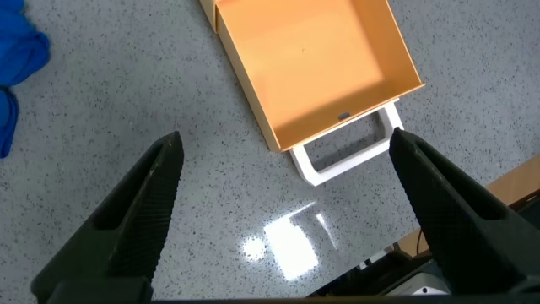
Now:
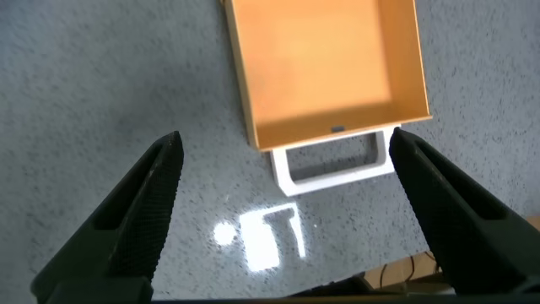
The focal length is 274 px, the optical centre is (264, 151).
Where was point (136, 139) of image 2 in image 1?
hidden
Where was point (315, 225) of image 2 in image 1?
[345, 208]
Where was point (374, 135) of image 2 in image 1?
[377, 113]
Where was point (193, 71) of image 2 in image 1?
[204, 97]
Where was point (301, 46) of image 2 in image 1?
[293, 52]
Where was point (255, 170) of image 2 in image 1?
[279, 170]
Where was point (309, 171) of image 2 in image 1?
[327, 159]
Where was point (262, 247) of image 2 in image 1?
[303, 238]
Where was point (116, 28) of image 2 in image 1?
[130, 77]
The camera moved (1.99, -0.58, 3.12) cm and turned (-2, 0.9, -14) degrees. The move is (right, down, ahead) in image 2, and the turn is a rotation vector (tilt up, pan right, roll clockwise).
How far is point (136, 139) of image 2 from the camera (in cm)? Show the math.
Match in image 1: hidden, so can't triangulate
Depth by eye ≈ 29.8 cm
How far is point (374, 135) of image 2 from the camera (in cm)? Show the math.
Match in image 1: (377, 113)
Lens distortion: small
Without the rotation = (377, 113) rotated by (2, -0.9, 14) degrees = (379, 132)
Shift in x = 379 − 374 = 5 px, too small to triangulate
Depth by eye ≈ 35.0 cm
